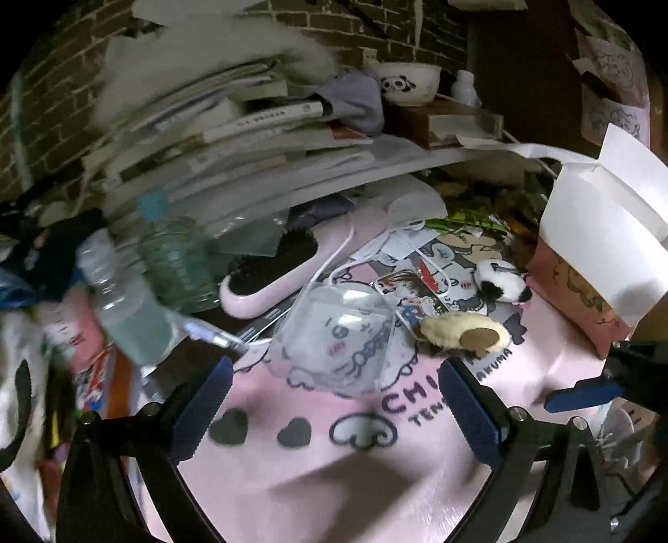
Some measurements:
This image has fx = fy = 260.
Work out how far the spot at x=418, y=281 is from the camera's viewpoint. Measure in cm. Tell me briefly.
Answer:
Close to 21.6 cm.
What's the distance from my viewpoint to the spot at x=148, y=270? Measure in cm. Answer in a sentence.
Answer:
The depth is 16.1 cm.
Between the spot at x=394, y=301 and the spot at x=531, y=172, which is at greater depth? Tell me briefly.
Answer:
The spot at x=531, y=172.
